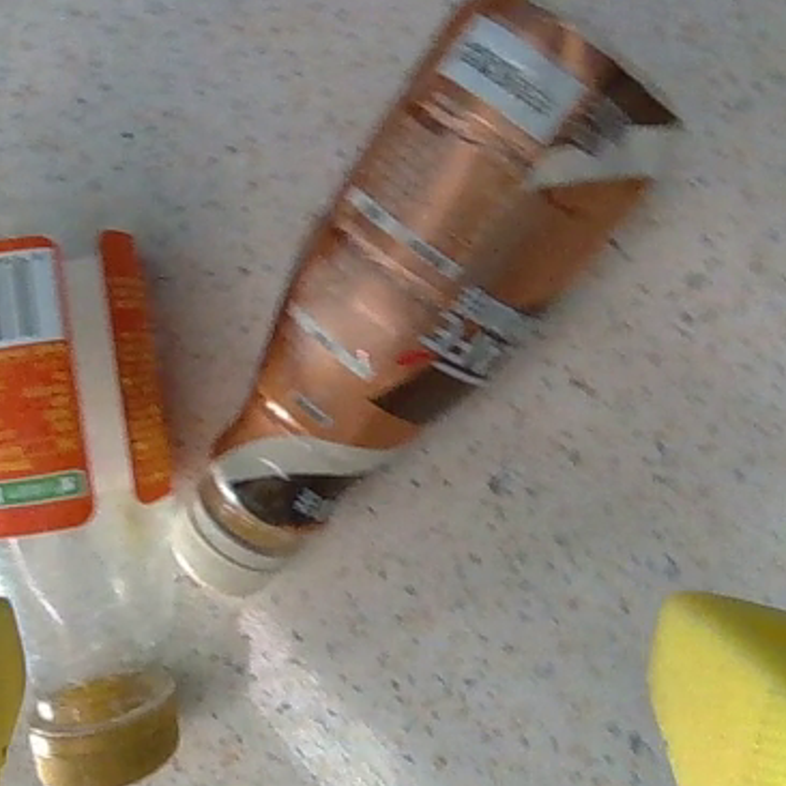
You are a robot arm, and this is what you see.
The along-axis distance from the fingertips to the brown bottle at (x=492, y=181) works out to 10.0 cm.
The remaining forward travel before the fingers are even with the orange label at (x=1, y=316) is 12.3 cm.
In end-effector coordinates, the vertical delta from the gripper's pointing axis to the brown bottle at (x=492, y=181) is 2.2 cm up.
To be in line with the orange label at (x=1, y=316), the fingertips should slide 8.3 cm to the left.
To center on the brown bottle at (x=492, y=181), the arm must translate right.
